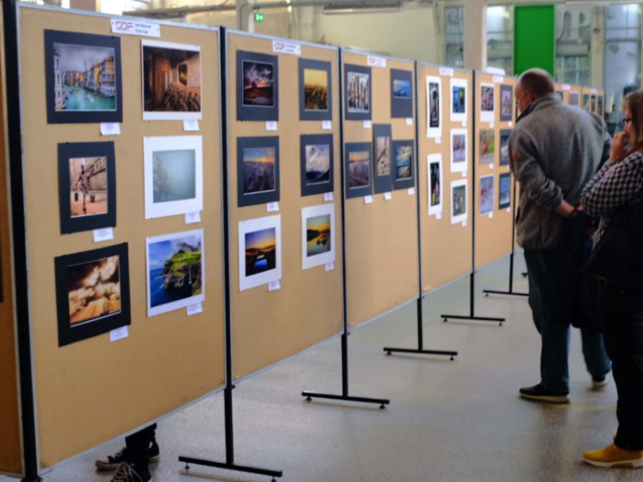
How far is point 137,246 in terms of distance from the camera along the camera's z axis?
11.3 ft

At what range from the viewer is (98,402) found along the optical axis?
330cm

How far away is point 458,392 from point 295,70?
7.29ft

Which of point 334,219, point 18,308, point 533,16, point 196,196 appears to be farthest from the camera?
point 533,16

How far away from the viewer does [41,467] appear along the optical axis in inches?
119

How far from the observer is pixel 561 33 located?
2051 cm

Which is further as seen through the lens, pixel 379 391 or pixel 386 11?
pixel 386 11

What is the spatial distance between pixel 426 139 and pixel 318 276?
171cm

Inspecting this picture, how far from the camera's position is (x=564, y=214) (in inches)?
201

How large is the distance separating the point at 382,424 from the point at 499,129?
344 cm

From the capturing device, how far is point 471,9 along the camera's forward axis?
33.0 ft

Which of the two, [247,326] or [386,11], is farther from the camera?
[386,11]

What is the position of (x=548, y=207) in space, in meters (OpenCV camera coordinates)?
(1.21, -0.18, 5.11)

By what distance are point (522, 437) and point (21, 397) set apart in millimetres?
2736

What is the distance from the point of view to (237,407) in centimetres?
529

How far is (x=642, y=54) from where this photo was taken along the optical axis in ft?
16.9

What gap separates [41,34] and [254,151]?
1.45 meters

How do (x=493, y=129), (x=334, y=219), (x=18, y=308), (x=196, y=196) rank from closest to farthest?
(x=18, y=308) < (x=196, y=196) < (x=334, y=219) < (x=493, y=129)

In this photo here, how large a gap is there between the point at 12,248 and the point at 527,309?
5.90 meters

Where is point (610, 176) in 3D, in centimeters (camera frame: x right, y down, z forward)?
(125, -28, 416)

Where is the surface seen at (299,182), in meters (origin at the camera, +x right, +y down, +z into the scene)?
(-0.10, -0.28, 4.60)

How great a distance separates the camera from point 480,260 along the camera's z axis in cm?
737

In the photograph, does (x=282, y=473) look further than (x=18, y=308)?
Yes
